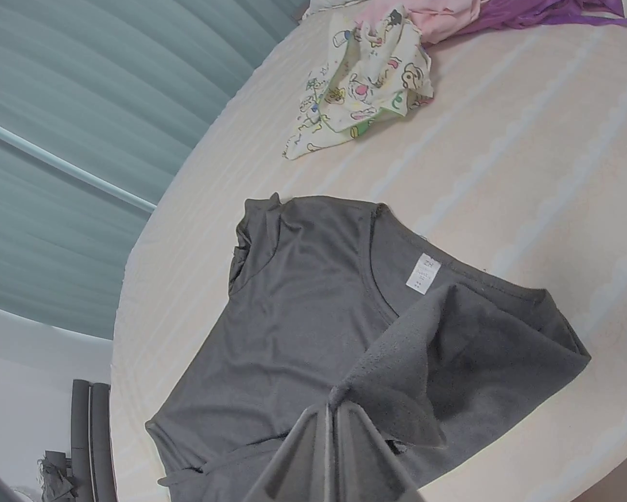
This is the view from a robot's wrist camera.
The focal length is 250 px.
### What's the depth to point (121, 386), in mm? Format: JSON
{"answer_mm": 677}

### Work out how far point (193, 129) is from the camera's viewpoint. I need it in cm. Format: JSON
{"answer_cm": 135}

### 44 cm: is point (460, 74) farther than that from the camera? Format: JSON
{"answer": false}

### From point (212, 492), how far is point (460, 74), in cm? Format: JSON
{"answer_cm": 67}

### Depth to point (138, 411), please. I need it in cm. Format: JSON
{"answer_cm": 51}

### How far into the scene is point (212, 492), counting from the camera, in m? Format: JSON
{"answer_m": 0.25}

